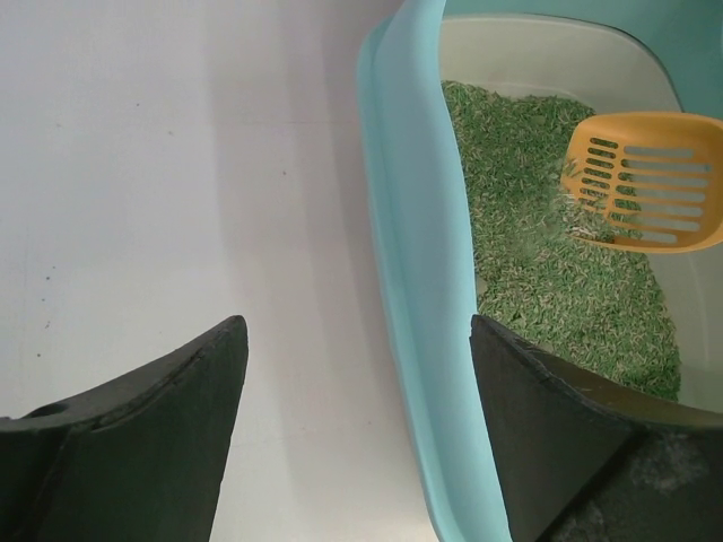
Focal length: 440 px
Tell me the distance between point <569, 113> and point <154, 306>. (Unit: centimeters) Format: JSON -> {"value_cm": 47.2}
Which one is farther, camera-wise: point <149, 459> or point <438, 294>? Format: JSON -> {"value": "point <438, 294>"}
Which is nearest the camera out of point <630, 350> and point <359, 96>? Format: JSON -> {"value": "point <359, 96>"}
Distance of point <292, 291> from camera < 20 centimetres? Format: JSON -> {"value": false}
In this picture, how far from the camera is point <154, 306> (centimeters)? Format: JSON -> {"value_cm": 36.0}
